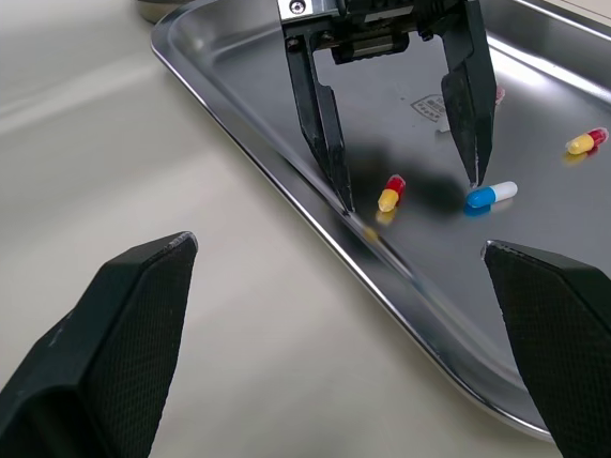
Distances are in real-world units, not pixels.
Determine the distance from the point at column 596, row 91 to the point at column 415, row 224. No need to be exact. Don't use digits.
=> Fifteen centimetres.
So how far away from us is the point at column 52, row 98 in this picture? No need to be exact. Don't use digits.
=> Twenty-four centimetres.
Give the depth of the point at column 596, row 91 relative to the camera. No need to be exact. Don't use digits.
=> Twenty-three centimetres.
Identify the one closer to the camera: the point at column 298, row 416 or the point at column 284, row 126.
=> The point at column 298, row 416.
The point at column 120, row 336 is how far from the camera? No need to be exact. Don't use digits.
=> Six centimetres.
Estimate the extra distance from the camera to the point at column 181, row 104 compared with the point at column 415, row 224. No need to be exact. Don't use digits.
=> Five centimetres.
